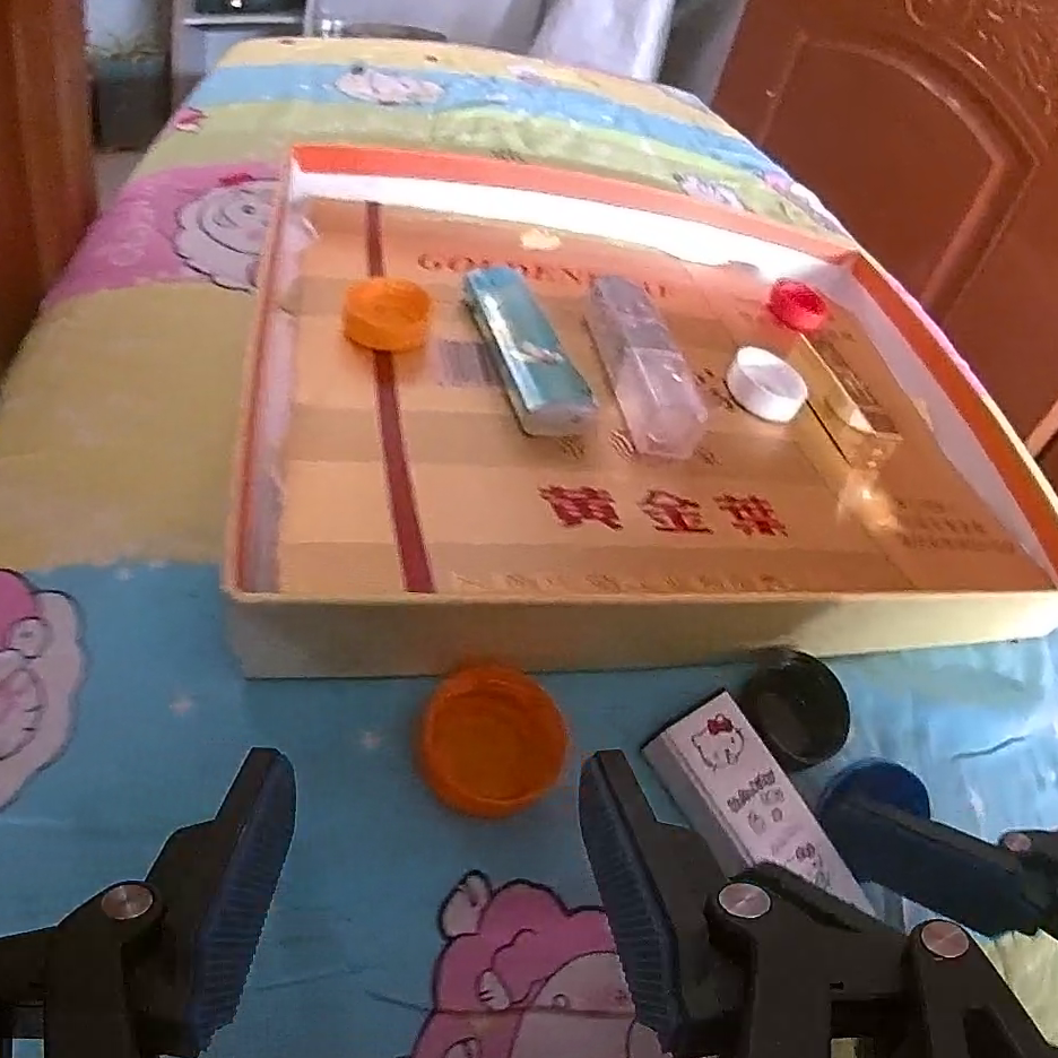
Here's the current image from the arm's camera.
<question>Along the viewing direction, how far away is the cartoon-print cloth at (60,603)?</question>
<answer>Somewhere near 0.150m.</answer>
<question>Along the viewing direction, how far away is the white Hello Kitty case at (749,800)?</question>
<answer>Somewhere near 0.140m.</answer>
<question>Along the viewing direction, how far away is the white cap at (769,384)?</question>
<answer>Somewhere near 0.230m.</answer>
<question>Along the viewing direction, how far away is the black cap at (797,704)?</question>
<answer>Somewhere near 0.157m.</answer>
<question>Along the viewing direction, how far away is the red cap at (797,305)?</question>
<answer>Somewhere near 0.277m.</answer>
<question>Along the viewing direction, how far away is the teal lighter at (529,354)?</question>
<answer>Somewhere near 0.208m.</answer>
